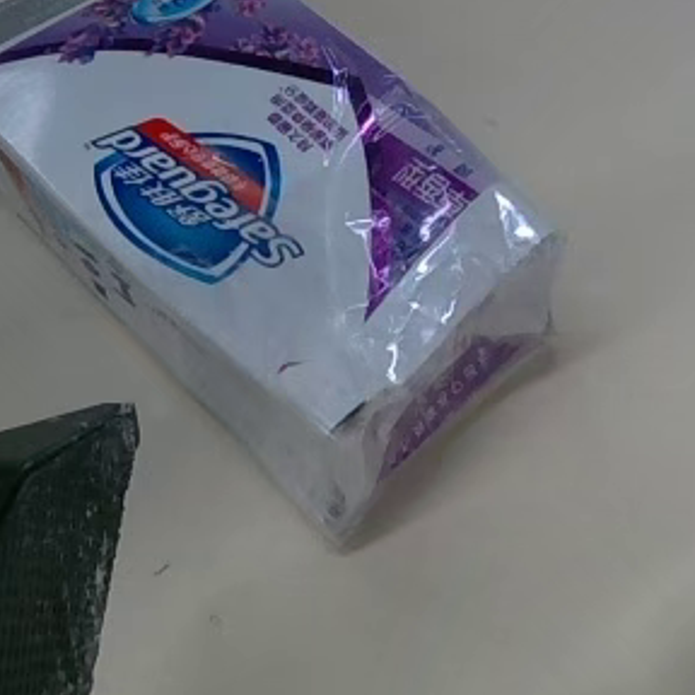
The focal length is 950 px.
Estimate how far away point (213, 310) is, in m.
0.14
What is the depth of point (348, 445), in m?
0.13
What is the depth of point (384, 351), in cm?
13.4
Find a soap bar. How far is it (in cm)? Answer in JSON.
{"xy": [319, 254], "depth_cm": 14.3}
